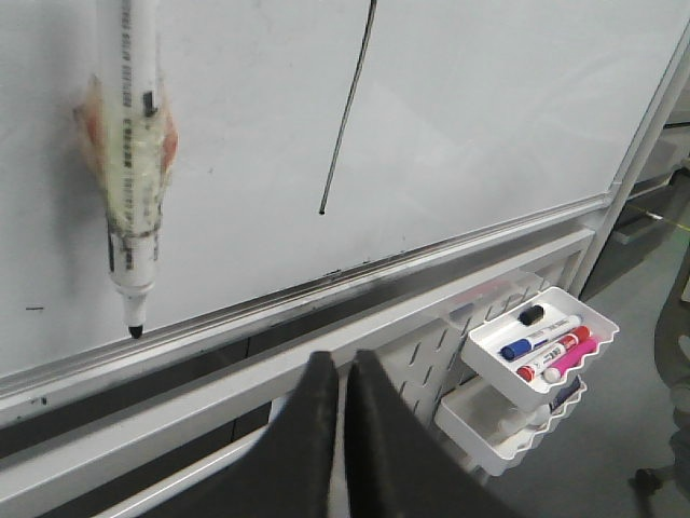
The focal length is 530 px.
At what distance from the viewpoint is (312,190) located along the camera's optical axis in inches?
9.37

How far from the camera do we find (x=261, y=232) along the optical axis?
0.751 feet

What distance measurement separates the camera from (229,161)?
20.0 centimetres

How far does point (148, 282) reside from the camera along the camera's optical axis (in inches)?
6.86

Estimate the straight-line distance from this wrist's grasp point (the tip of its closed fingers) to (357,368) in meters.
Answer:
0.02

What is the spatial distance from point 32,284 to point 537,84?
0.970 ft

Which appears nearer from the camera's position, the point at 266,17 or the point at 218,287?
the point at 266,17

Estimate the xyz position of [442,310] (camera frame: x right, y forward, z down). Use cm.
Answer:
(7.4, 40.4, 5.5)

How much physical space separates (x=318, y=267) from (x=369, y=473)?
19.8 centimetres

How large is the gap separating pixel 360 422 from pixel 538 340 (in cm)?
49.9

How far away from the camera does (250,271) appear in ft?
0.77

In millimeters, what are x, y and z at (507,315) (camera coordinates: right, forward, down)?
(167, 552, 81)

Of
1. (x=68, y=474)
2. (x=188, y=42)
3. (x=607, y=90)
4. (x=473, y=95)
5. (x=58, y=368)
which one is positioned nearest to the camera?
(x=188, y=42)

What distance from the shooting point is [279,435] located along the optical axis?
0.08 m

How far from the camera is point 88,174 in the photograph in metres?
0.17

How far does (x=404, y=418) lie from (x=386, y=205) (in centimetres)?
20.4

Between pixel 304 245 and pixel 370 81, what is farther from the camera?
pixel 304 245

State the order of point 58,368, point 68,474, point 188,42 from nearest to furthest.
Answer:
point 188,42
point 58,368
point 68,474

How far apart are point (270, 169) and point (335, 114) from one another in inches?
1.48

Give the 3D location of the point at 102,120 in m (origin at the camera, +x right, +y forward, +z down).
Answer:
(-0.066, 0.146, -0.032)

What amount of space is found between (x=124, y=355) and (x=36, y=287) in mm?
51

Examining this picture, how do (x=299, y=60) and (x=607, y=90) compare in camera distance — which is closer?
(x=299, y=60)

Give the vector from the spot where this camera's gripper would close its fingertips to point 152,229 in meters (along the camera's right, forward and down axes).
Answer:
(-0.059, 0.049, -0.036)

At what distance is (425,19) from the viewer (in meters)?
0.24

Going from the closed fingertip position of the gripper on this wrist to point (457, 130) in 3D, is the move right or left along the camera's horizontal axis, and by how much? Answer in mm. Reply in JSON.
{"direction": "right", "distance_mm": 63}

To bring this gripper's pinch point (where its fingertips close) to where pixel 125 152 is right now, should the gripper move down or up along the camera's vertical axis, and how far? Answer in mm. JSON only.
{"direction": "up", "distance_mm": 57}

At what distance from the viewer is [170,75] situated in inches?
6.68
